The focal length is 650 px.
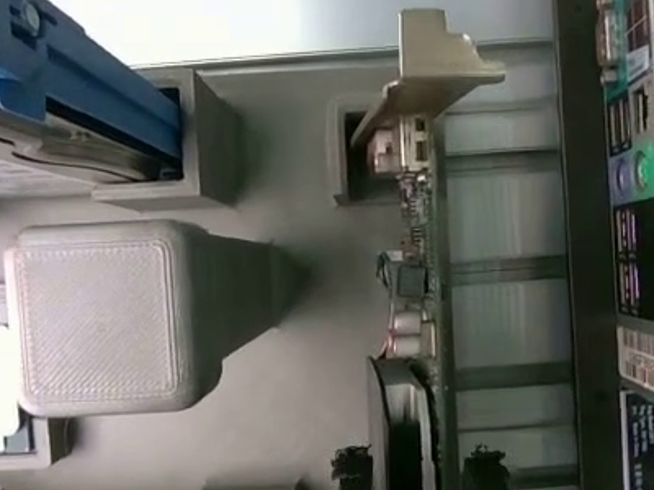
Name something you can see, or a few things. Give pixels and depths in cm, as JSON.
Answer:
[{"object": "gpu", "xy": [411, 378], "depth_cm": 16.1}]

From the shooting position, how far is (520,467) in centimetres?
23.1

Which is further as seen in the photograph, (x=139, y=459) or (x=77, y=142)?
(x=139, y=459)

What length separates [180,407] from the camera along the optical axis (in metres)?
0.097

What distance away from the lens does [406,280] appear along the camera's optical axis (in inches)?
6.34

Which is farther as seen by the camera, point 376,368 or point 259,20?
point 259,20

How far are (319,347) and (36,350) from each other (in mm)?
144

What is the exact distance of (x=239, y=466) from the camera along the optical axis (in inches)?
9.21

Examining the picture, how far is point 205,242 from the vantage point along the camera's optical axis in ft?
0.355

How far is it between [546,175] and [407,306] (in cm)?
9.8

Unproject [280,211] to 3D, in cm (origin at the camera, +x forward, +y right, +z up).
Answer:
(23.5, -1.6, 1.2)

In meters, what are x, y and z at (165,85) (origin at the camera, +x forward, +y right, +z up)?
(0.199, -0.047, 0.047)

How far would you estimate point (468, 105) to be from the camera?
0.234 m

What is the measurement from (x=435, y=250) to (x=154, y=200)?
0.091 metres

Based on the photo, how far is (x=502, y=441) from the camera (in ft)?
0.758

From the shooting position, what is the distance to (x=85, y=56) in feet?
0.450

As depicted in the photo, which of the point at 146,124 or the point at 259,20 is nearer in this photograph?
the point at 146,124

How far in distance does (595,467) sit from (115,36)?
0.764ft
